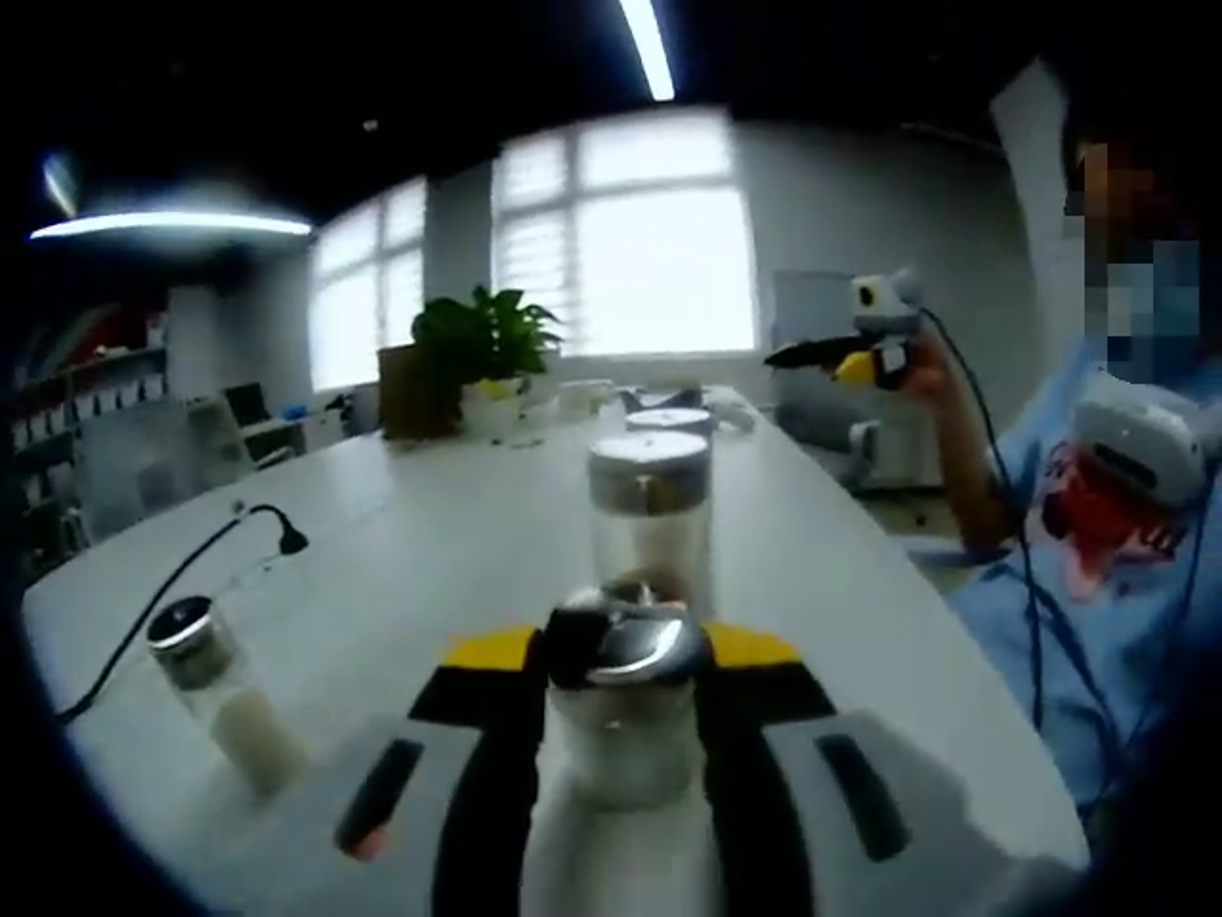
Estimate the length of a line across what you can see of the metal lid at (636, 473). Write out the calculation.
Real size ≈ 5.1 cm
Edge pixels: (589, 473), (709, 473)
Apparent size = 709 − 589 = 120 px
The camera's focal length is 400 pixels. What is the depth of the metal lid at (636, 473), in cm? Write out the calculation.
Distance from the camera = focal length × real size / apparent size = 400 × 5.1 / 120 = 17.0 cm
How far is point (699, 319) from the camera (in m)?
2.337
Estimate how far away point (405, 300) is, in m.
2.760
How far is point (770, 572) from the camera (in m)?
0.284
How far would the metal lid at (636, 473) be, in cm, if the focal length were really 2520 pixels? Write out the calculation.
Distance from the camera = focal length × real size / apparent size = 2520 × 5.1 / 120 = 107.1 cm
